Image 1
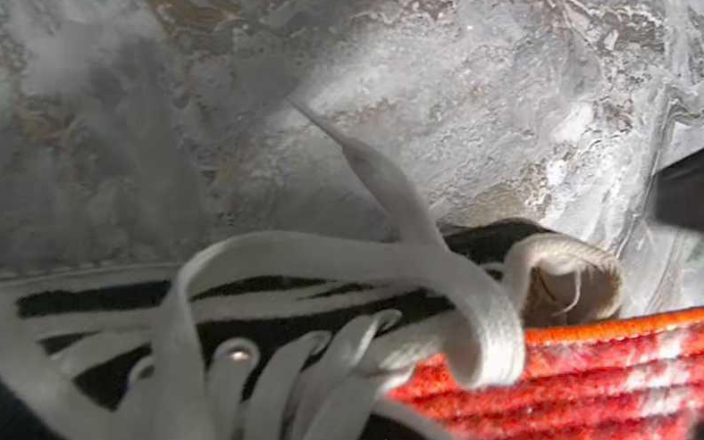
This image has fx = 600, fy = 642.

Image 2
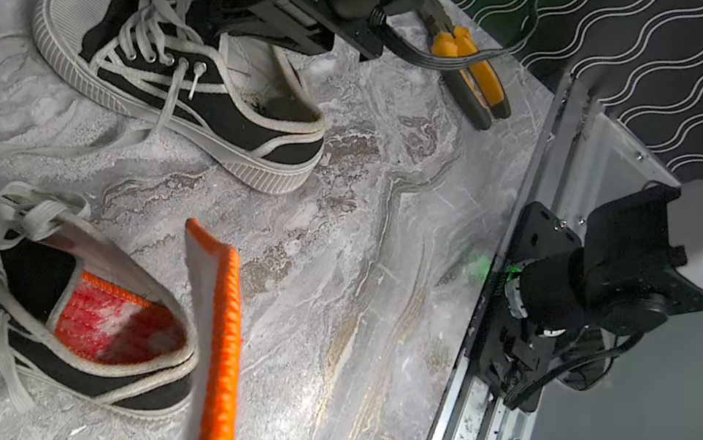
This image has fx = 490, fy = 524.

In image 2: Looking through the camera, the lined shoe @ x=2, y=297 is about 23.1 cm away.
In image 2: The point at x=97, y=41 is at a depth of 35.8 cm.
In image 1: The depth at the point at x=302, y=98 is 21.1 cm.
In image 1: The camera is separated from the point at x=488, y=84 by 25.9 cm.
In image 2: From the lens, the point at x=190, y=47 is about 36.7 cm away.
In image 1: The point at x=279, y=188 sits 20.5 cm from the camera.
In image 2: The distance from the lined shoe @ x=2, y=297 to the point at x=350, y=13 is 25.0 cm.
